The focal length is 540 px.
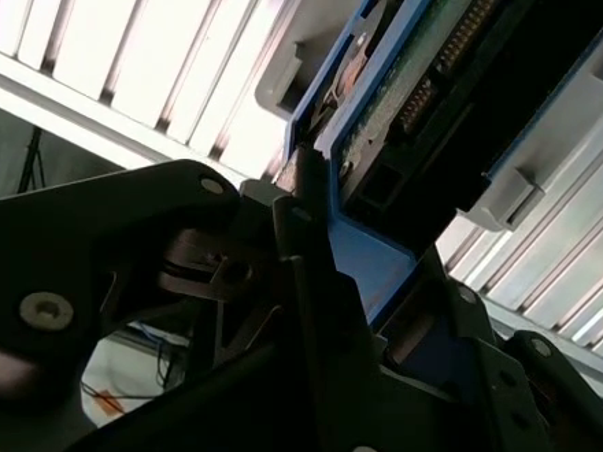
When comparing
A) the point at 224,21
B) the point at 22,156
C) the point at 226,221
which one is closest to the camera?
the point at 226,221

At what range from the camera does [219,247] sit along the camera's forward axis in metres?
0.11

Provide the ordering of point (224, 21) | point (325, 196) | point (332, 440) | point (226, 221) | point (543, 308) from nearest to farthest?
1. point (332, 440)
2. point (226, 221)
3. point (325, 196)
4. point (224, 21)
5. point (543, 308)

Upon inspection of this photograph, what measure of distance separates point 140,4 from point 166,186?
274mm

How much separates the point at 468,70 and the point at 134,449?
0.320 feet

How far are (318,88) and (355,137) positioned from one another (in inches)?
3.57

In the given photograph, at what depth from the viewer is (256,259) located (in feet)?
0.36

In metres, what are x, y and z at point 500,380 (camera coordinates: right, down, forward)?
(0.035, 0.027, 0.093)

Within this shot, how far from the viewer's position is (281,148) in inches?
14.86

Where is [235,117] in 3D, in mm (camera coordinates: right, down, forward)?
(-44, -73, 367)

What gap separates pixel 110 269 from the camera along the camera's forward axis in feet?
0.30

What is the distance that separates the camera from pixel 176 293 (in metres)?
0.11

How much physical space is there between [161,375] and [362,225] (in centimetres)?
130.8

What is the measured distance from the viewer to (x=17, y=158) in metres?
1.26

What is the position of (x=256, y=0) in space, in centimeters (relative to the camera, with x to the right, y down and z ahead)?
(-2.7, -13.6, 33.2)

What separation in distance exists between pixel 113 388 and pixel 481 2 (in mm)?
1475

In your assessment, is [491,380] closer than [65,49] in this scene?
Yes

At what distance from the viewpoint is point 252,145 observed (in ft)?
1.24

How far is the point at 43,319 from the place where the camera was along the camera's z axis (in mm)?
69

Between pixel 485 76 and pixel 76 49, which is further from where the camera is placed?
pixel 76 49

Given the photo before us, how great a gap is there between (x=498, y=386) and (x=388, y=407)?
0.03 m

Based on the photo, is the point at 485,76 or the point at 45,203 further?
the point at 485,76

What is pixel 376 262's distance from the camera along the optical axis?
0.13 metres
